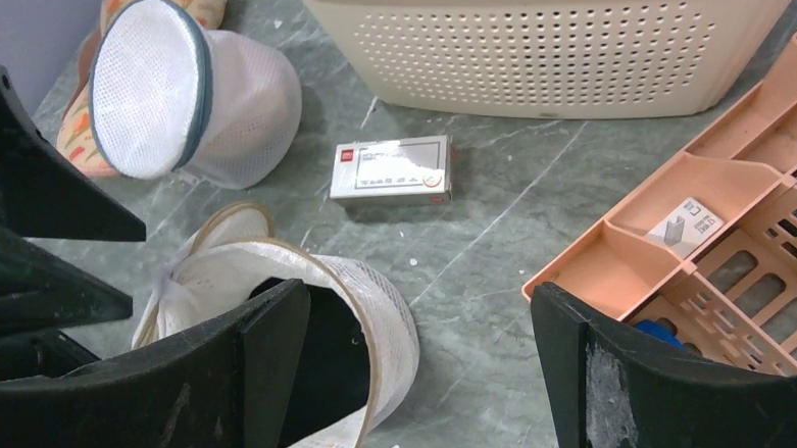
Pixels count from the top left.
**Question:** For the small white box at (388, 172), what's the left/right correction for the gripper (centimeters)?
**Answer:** left 3.9 cm

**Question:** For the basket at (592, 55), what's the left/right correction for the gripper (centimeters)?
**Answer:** right 11.3 cm

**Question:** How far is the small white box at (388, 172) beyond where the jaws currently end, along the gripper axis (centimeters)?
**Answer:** 21.9 cm

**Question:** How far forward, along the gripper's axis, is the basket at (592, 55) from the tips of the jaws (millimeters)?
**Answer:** 212 mm

